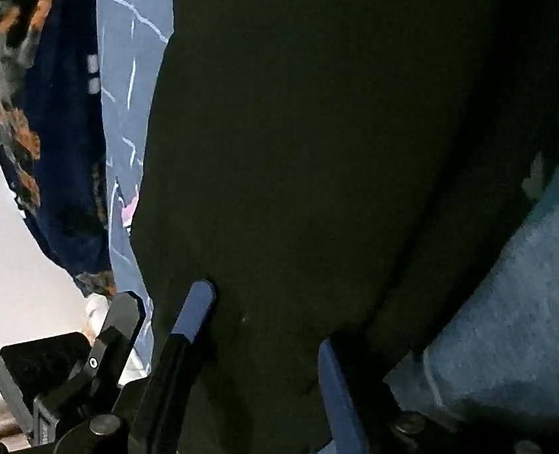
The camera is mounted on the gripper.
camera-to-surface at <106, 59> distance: 14.3 inches
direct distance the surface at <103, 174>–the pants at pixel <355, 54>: 19.5 inches
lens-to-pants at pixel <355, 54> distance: 3.1 inches
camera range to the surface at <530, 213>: 2.7 inches
